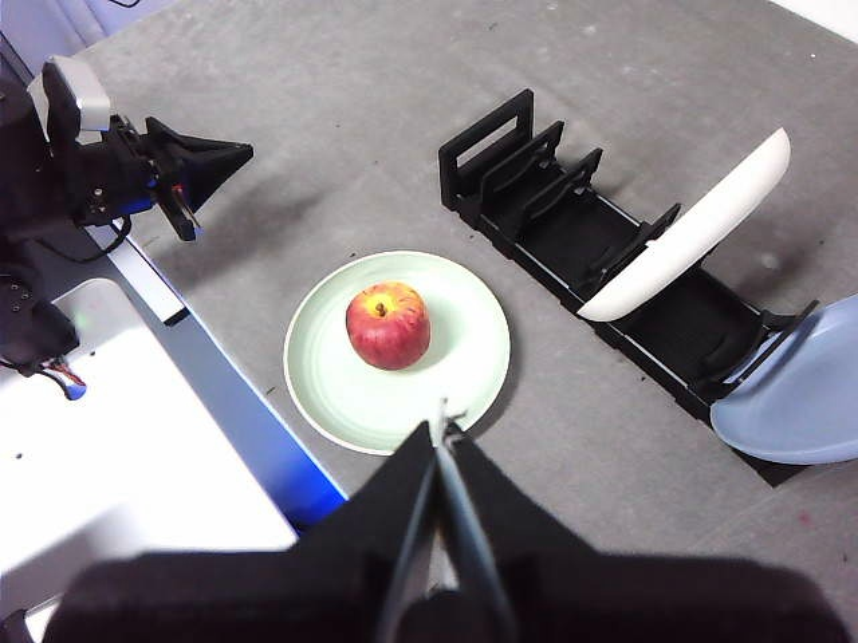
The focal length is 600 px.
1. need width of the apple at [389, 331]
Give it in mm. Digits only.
69
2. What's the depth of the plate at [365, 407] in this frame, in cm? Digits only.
52.3
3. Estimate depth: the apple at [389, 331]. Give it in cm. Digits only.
48.8
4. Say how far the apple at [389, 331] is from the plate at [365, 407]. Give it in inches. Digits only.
3.1
